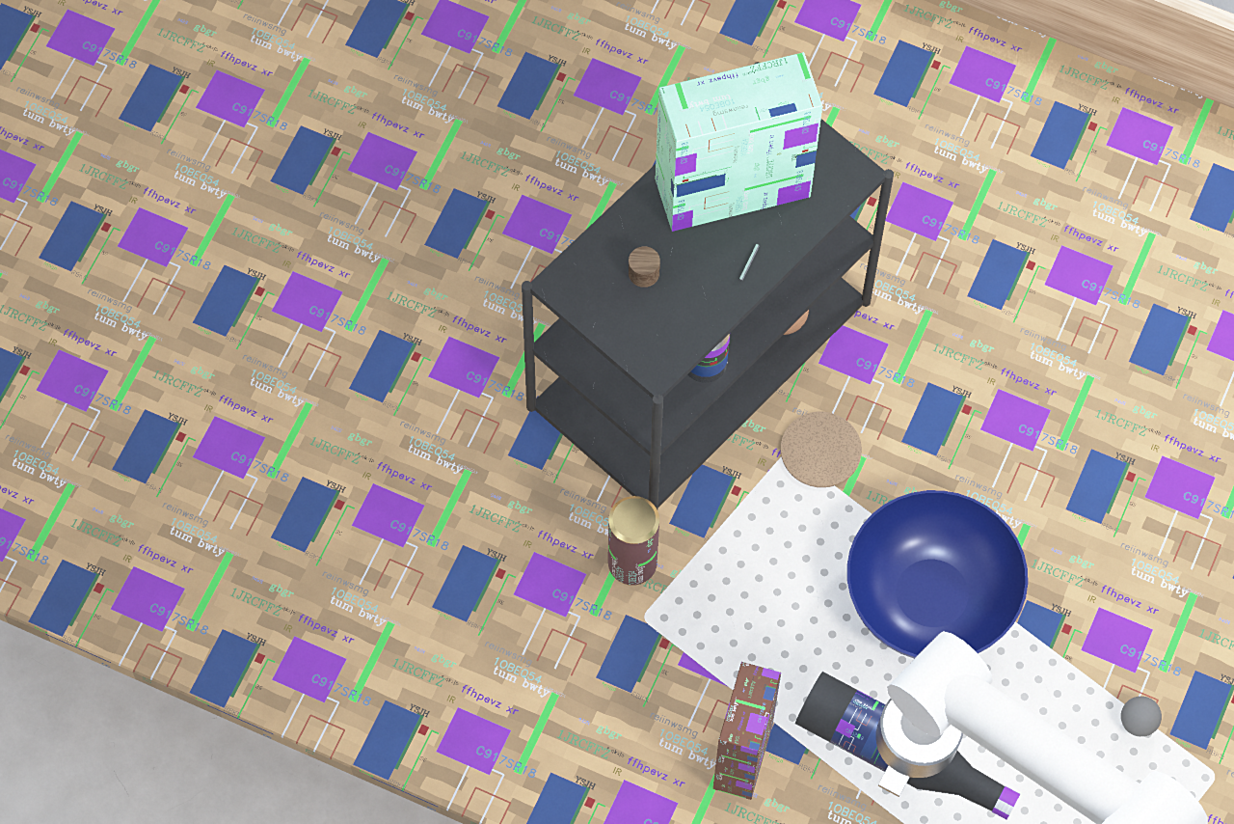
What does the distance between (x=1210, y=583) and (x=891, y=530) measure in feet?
1.146

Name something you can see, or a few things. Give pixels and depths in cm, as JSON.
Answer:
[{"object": "box", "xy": [746, 730], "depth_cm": 340.3}, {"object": "bottle", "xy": [857, 736], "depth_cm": 337.5}]

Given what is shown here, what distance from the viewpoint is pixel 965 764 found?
3376 millimetres

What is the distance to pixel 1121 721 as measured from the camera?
11.703 ft

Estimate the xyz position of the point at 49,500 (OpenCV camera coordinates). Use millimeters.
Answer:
(-616, 96, 3677)

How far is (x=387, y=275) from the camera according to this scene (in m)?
3.787

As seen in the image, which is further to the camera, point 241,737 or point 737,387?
point 241,737

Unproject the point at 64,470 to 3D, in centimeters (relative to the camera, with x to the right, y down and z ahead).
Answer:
(-60.2, 6.4, 369.1)

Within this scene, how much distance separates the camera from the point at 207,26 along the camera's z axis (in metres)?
3.909

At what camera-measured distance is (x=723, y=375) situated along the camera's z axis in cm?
356.5

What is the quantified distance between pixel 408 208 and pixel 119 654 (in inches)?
23.90

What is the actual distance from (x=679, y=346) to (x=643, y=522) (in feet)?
0.715

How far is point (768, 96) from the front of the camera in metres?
3.301

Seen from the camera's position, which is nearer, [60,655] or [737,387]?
[737,387]

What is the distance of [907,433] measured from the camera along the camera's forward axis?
12.193 ft

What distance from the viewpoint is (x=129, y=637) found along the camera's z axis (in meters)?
3.616

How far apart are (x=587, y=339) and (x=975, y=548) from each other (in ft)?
1.717

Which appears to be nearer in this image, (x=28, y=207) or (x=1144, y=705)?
(x=1144, y=705)
